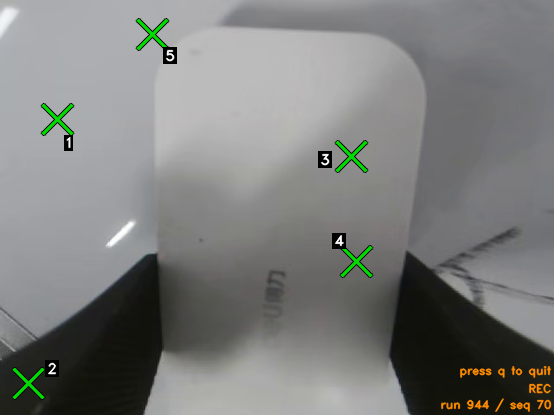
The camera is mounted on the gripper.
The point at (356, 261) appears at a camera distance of 10.1cm.
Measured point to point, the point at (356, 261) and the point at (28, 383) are 6.8cm apart.
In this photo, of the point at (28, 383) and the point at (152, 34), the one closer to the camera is the point at (28, 383).
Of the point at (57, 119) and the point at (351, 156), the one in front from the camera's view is the point at (351, 156).
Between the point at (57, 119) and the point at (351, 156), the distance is 9.9cm.
